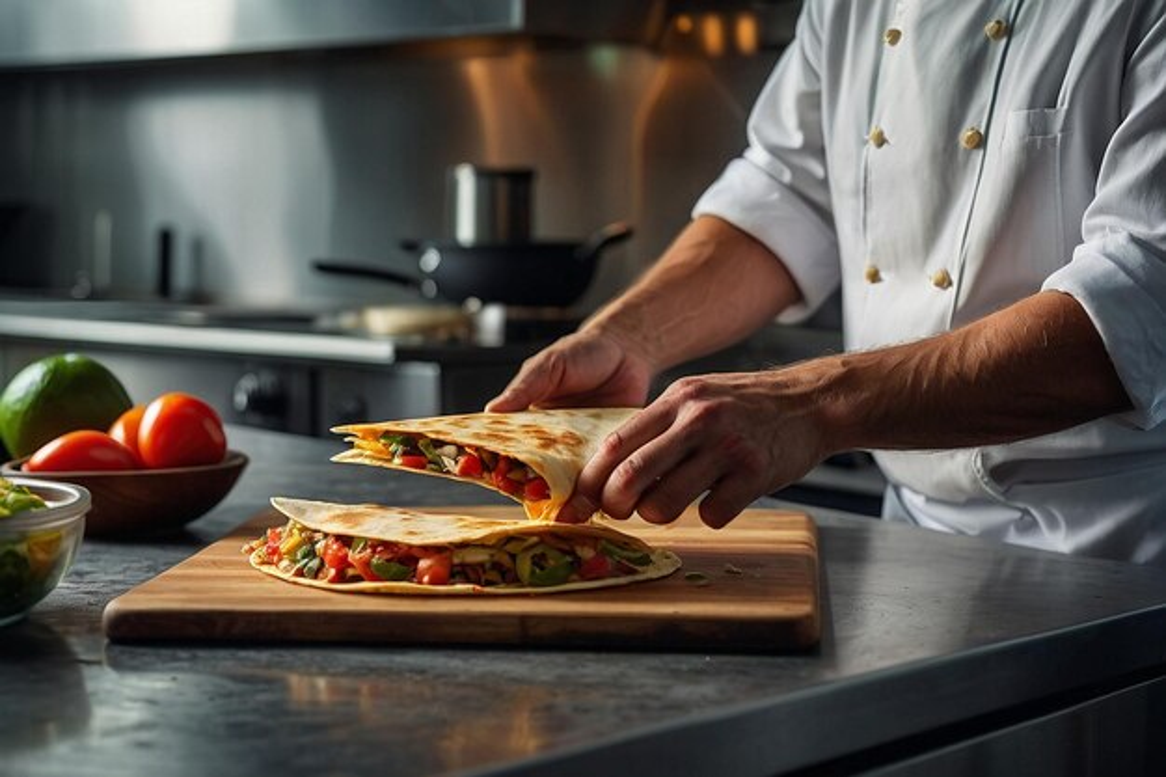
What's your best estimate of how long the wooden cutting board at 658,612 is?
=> roughly 0.38m
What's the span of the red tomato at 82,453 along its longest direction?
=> roughly 0.07m
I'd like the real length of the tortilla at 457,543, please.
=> roughly 0.25m
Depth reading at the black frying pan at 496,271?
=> roughly 3.00m
